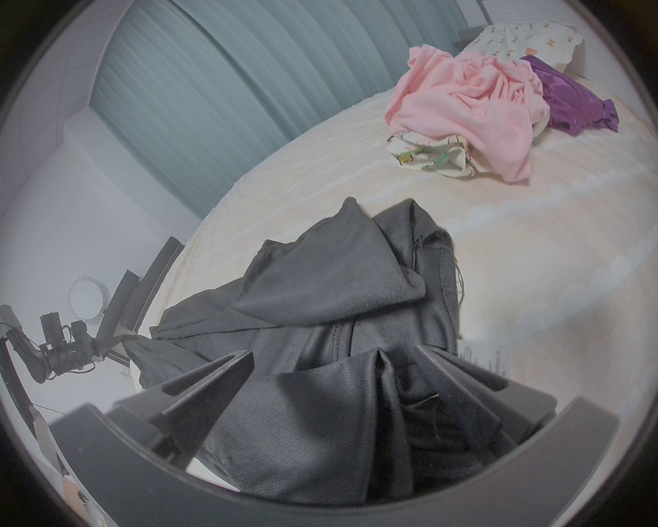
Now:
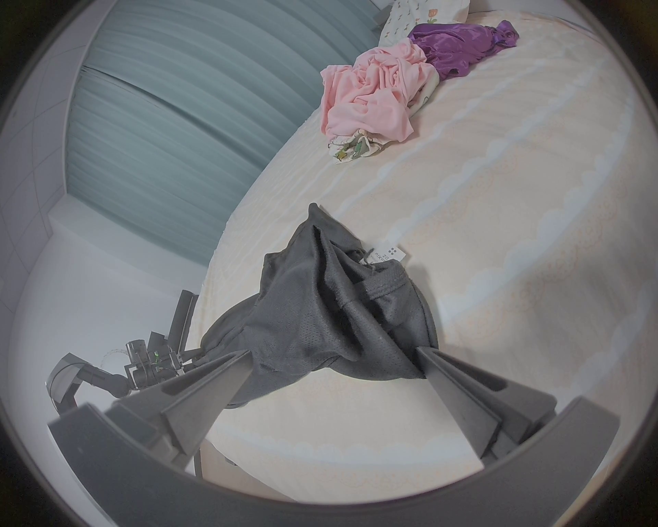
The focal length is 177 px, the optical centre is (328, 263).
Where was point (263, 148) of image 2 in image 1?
[299, 120]
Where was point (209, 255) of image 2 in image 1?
[207, 211]
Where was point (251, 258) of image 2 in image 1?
[243, 241]
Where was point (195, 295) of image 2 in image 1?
[181, 247]
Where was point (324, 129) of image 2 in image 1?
[389, 116]
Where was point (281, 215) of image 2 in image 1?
[295, 204]
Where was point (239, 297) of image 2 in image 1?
[213, 287]
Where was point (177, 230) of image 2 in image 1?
[184, 175]
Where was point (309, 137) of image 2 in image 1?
[356, 123]
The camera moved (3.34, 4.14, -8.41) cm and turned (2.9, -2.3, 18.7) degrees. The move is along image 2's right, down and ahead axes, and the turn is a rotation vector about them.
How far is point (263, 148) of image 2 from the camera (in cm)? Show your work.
In image 1: (299, 120)
Lens distortion: too large to triangulate
Depth by eye ≈ 128.0 cm
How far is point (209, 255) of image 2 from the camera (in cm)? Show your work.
In image 1: (207, 211)
Lens distortion: too large to triangulate
Depth by eye ≈ 214.5 cm
